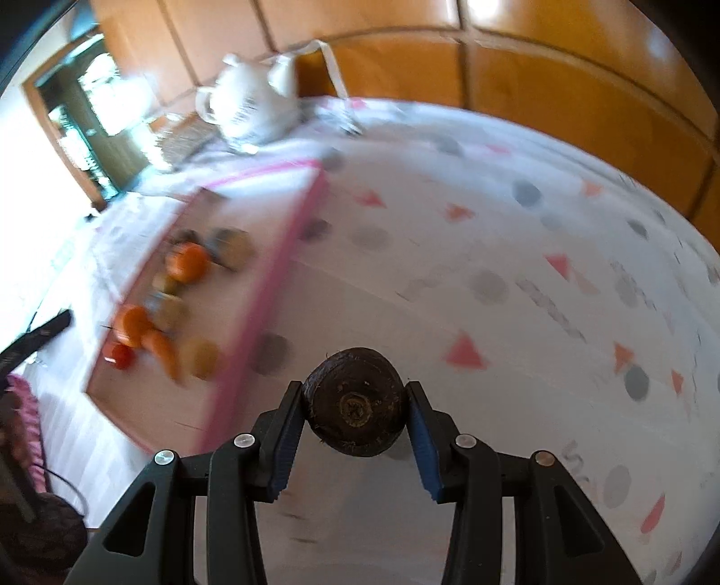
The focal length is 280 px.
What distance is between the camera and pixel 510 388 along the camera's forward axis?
148mm

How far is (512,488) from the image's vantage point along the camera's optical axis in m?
0.06

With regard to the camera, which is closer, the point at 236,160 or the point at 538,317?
the point at 538,317

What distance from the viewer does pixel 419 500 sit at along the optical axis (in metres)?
0.12

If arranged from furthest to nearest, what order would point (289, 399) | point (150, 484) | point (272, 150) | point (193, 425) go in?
point (272, 150)
point (193, 425)
point (289, 399)
point (150, 484)

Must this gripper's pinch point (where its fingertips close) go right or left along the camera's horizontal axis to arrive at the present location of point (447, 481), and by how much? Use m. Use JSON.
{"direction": "right", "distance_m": 0.025}

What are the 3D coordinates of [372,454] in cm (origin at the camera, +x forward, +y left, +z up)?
(10.3, -0.7, -5.7)

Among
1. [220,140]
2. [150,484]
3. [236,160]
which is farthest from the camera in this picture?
[220,140]

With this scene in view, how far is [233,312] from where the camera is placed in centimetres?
20.8

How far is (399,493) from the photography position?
0.13m

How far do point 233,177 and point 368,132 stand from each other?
200mm

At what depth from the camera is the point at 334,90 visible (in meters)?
0.38

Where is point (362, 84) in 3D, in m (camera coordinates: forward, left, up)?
(0.349, -0.015, 0.389)

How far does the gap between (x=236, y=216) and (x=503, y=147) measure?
0.33 meters

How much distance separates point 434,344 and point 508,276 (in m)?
0.08

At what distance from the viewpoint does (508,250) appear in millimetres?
200

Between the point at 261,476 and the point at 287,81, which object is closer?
the point at 261,476

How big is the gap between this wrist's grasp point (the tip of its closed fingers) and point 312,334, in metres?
0.07

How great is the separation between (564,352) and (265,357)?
0.21 metres

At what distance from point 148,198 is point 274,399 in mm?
586

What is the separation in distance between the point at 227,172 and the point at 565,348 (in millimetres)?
459

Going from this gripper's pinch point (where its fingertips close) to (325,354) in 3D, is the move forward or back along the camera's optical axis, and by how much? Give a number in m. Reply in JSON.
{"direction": "forward", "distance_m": 0.052}

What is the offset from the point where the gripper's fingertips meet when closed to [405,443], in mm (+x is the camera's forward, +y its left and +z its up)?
(14, -28, -36)

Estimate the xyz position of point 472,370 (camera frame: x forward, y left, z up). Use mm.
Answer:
(159, -73, -34)

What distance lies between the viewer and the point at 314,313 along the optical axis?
0.20 m

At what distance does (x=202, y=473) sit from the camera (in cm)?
6.4

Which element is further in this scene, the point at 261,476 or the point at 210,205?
the point at 210,205
